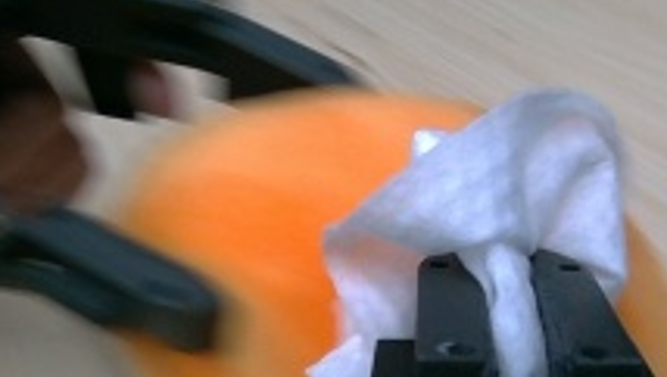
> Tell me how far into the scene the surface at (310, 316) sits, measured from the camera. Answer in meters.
About 0.113 m
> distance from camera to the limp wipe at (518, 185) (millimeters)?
About 106 mm
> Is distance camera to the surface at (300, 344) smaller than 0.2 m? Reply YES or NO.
YES
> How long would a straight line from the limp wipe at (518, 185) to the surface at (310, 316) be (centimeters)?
About 4.1 cm
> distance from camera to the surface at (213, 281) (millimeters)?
About 121 mm
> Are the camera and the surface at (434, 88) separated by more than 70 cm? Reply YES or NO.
NO
